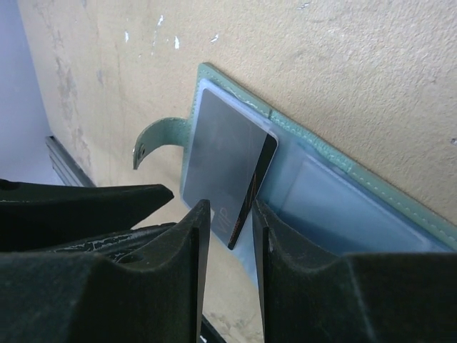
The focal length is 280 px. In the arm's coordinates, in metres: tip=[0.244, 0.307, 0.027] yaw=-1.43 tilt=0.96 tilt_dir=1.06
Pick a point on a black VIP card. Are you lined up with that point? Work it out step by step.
Black VIP card: pixel (232, 150)
Where the gripper would land, going straight down: (240, 201)
Error right in the image ≈ -0.005 m
Error up in the image ≈ 0.028 m
Image right, in the arm's axes = (cos(yaw), sin(yaw)) = (cos(-1.43), sin(-1.43)) = (0.140, -0.990)
Image up, in the arm's axes = (-sin(yaw), cos(yaw)) = (0.990, 0.140)
Move = error right * image right + error up * image up = -0.005 * (0.140, -0.990) + 0.028 * (0.990, 0.140) = (0.027, 0.009) m
New position = tip + move = (0.244, 0.307) + (0.027, 0.009) = (0.271, 0.316) m
Length of the move = sqrt(0.027^2 + 0.009^2) = 0.028 m
Lined up (within 0.02 m)? 0.028 >= 0.02, so no
